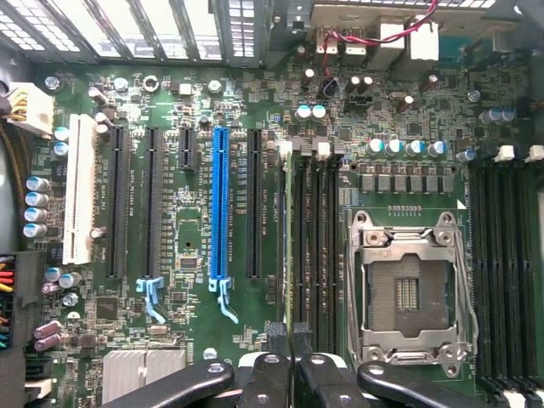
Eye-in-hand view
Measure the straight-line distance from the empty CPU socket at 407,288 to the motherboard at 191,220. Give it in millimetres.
About 141 millimetres, straight-line.
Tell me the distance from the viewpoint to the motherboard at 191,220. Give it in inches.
It's roughly 8.1 inches from the lens.
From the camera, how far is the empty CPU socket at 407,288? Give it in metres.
Roughly 0.208 metres from the viewpoint.
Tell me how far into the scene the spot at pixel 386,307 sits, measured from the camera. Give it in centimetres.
20.6 centimetres.
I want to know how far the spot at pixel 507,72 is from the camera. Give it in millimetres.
226 millimetres or so.
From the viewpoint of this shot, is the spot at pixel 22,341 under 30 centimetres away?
yes
